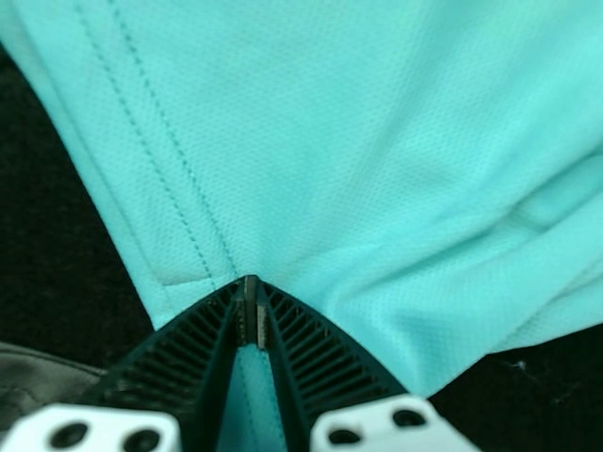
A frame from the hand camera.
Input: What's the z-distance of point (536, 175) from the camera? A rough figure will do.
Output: 4 inches
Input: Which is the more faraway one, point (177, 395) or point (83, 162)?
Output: point (83, 162)
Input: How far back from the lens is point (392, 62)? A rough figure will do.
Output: 4 inches
